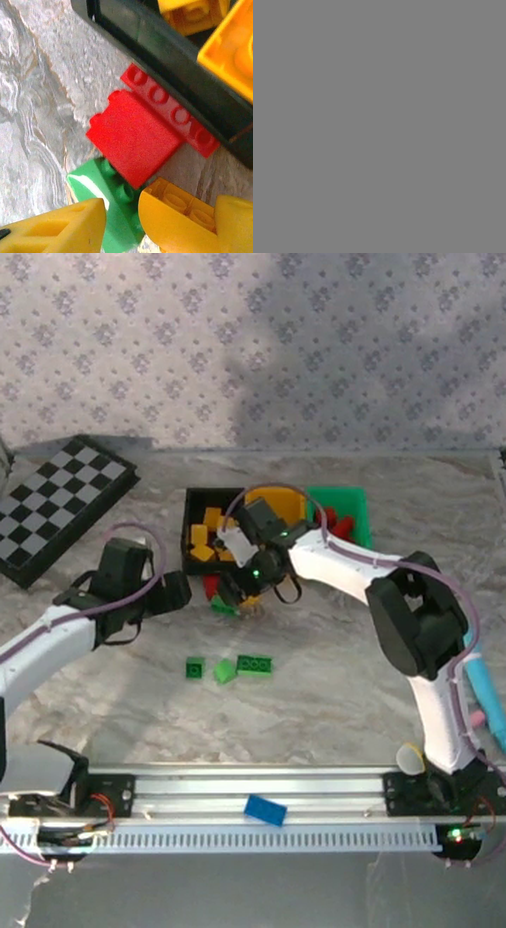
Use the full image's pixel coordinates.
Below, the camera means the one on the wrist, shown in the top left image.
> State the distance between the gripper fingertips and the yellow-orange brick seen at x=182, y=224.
The fingertips are 12 mm from the yellow-orange brick seen at x=182, y=224.
